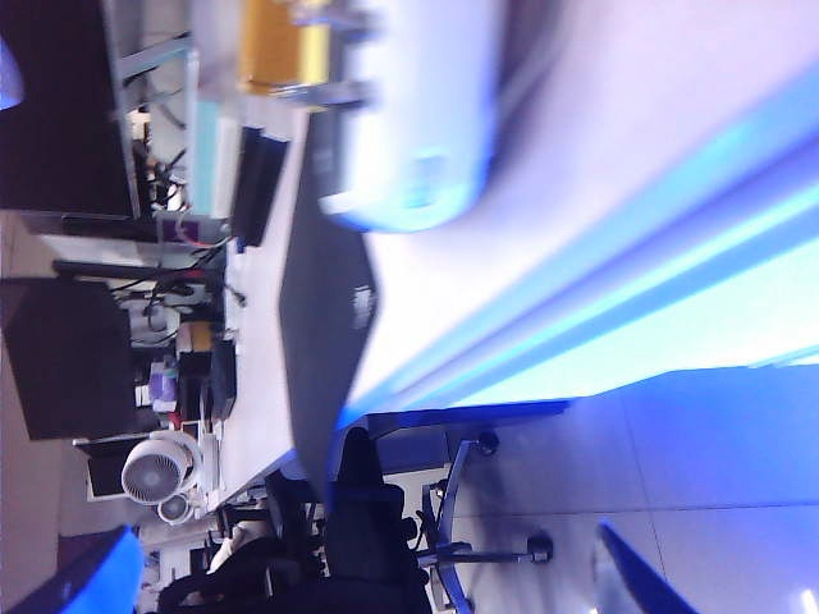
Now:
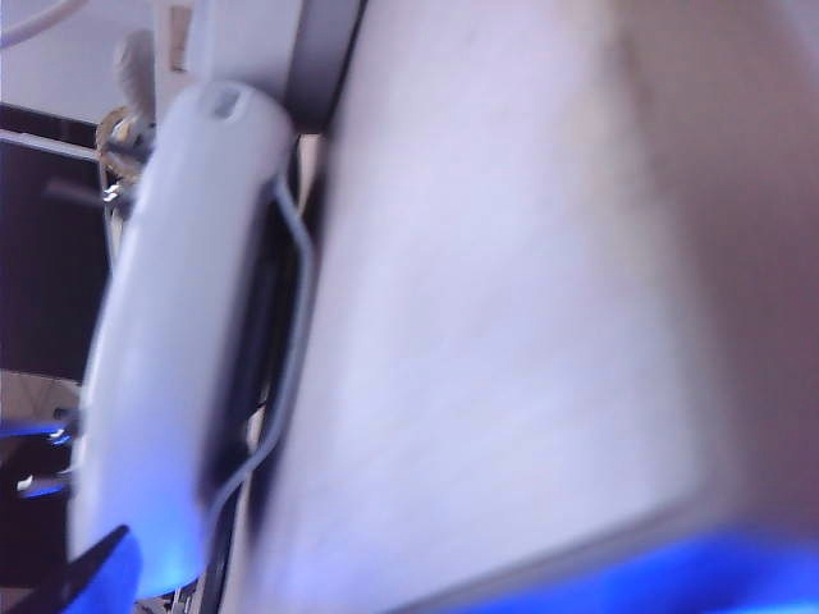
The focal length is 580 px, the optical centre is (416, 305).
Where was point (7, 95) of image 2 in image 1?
out of view
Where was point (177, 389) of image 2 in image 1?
out of view
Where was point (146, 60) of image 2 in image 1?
out of view
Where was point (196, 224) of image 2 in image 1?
out of view
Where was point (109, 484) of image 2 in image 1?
[407, 84]
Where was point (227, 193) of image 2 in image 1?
out of view
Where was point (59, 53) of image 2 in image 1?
out of view
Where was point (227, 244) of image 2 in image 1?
out of view
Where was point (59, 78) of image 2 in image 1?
out of view
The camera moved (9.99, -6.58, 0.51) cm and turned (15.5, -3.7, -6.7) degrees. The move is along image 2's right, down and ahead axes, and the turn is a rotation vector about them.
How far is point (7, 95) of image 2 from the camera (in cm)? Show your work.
Match in image 1: out of view, so can't triangulate
Depth ~ 72.9 cm
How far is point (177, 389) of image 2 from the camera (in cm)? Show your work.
Match in image 1: out of view, so can't triangulate
Depth ~ 16.8 cm
